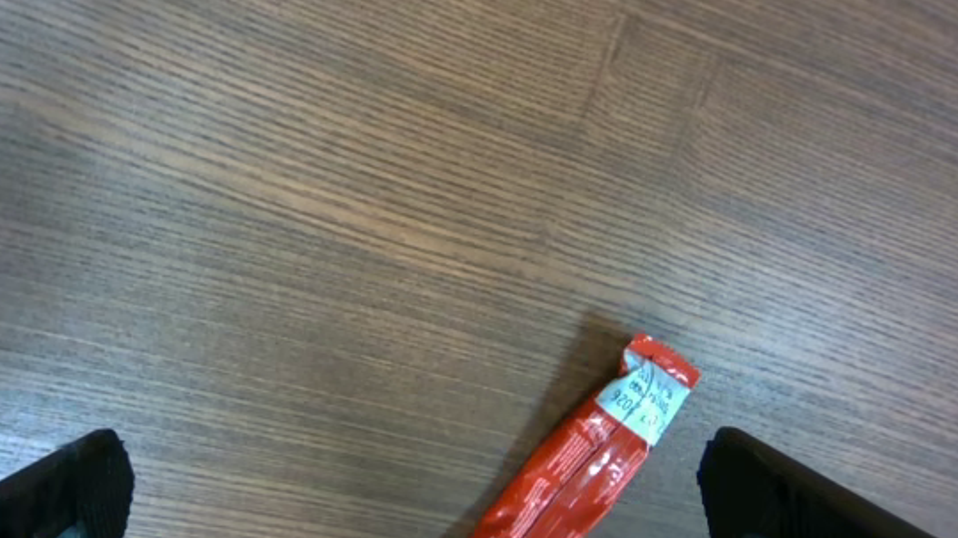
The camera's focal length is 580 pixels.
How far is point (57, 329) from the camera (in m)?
0.18
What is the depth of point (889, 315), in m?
0.22
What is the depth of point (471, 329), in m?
0.20
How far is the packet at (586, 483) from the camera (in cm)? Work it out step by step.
Real size ≈ 3.0 cm
Edge pixels: (541, 446), (613, 505)
Size in pixels = √((613 - 541)² + (505 - 446)²) = 93 px
Depth = focal length · real size / size in pixels = 580 · 3.0 / 93 = 18.7 cm
